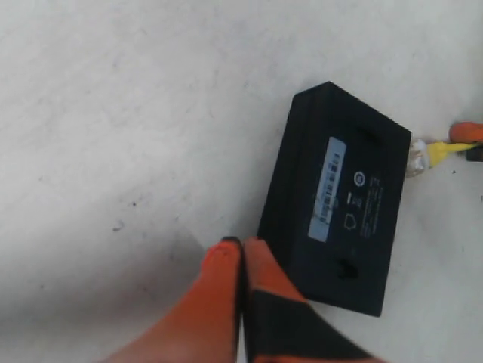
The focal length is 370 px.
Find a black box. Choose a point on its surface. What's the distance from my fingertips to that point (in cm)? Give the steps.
Where the fingertips would meet: pixel (245, 263), depth ≈ 12.0 cm
Black box: pixel (327, 224), depth ≈ 13.3 cm
Forward = object depth − fingertip depth = 13.3 − 12.0 = 1.3 cm
Right of the fingertips ≈ 3.0 cm
Down from the fingertips ≈ -1.0 cm
Straight-line distance = √(forward² + right² + down²) = √(1.3² + 3.0² + (-1.0)²) = 3.4 cm
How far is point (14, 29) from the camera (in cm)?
10.9
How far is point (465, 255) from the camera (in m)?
0.217
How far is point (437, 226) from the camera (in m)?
0.206
